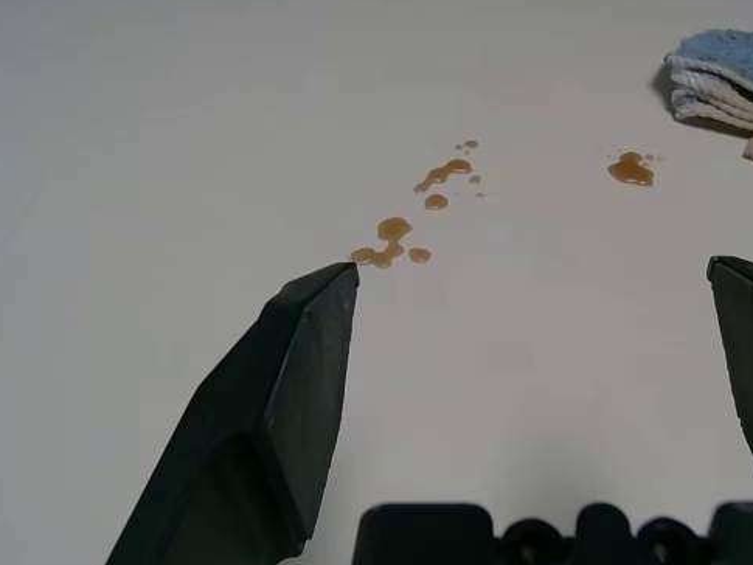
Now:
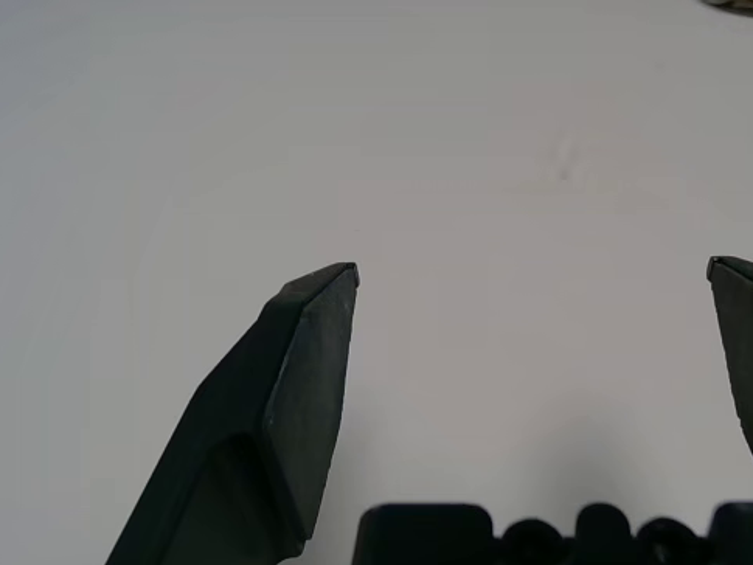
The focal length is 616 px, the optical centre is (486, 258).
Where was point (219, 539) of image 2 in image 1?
on the gripper
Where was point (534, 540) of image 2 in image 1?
on the gripper
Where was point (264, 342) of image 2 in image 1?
on the gripper
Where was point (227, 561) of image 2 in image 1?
on the gripper
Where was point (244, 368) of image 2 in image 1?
on the gripper
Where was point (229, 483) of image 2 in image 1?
on the gripper
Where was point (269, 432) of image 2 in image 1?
on the gripper
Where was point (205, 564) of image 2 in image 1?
on the gripper
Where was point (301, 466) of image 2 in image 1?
on the gripper
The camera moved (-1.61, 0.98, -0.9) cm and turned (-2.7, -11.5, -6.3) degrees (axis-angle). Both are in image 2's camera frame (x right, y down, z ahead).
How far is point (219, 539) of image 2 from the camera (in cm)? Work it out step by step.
In image 1: it moves with the camera, so can't triangulate
Depth by eye ≈ 7.5 cm
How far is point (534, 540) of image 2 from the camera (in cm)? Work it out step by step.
In image 1: it moves with the camera, so can't triangulate
Depth by eye ≈ 6.4 cm
